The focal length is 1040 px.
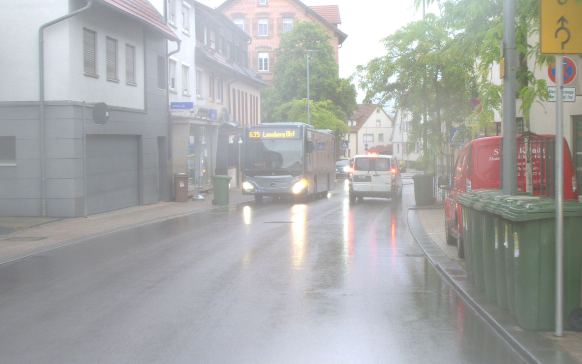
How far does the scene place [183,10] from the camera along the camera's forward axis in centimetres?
4131

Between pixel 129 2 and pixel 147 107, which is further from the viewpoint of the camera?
pixel 147 107

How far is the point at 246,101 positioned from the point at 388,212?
21740 mm

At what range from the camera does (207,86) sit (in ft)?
156

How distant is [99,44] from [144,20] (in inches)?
158

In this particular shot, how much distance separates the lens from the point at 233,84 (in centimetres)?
5509

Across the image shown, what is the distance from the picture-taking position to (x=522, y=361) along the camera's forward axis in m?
8.04

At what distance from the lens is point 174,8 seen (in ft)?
126

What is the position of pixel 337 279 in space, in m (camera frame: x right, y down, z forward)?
(0.64, 1.31, 13.61)

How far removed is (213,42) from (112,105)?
1027 inches

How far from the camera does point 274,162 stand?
39.6 meters

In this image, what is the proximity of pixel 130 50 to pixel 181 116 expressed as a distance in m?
8.55

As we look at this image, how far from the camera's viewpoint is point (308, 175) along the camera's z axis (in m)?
39.1

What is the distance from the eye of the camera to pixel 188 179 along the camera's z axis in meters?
38.8

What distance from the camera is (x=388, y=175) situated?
128 feet

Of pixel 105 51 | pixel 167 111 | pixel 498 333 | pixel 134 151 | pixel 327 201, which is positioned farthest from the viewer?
pixel 327 201

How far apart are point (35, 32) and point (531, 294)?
20.2 metres

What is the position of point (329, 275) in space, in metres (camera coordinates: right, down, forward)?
(0.54, 1.29, 13.88)

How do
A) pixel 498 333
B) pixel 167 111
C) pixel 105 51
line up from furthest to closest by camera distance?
pixel 167 111 → pixel 105 51 → pixel 498 333

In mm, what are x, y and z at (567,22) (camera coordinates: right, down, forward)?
(2224, -1235, 8294)

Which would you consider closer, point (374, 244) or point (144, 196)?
point (144, 196)

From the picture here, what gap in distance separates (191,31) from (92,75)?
1555 cm

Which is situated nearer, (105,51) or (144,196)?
(105,51)
